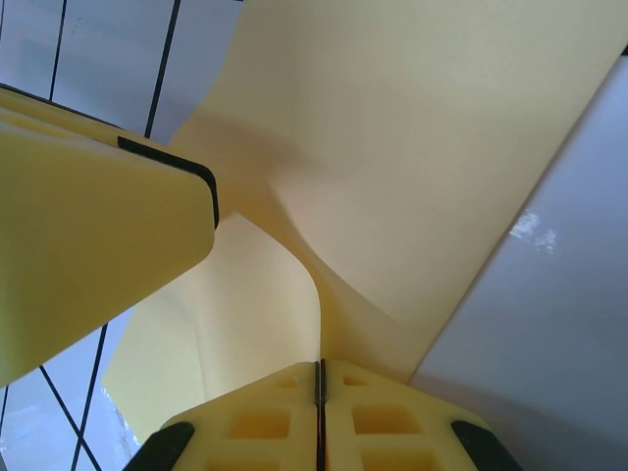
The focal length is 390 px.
Prompt: Tell me the distance from the viewpoint to the spot at pixel (130, 76). Tell me briefly.
Response: Approximately 15.2cm.

Prompt: Estimate the camera's range to the spot at pixel (326, 176). Tell me briefly.
Response: It's roughly 9.6cm from the lens.

Prompt: the camera and the spot at pixel (608, 164) less than 10cm apart? Return a boolean.
Response: true

Prompt: Distance, the spot at pixel (422, 243) to the sheet at (423, 147)? Tell me briefly.
Response: It's about 2.0cm.

Prompt: Estimate depth: the sheet at (423, 147). Tell me briefly.
Response: About 8.1cm.

Prompt: which is nearer, the spot at pixel (357, 382) or the spot at pixel (160, 354)
Tell me briefly.
Response: Should be the spot at pixel (357, 382).

Prompt: Depth of the spot at pixel (388, 262) from the viewer? Tell me briefly.
Response: Its depth is about 8.6cm.

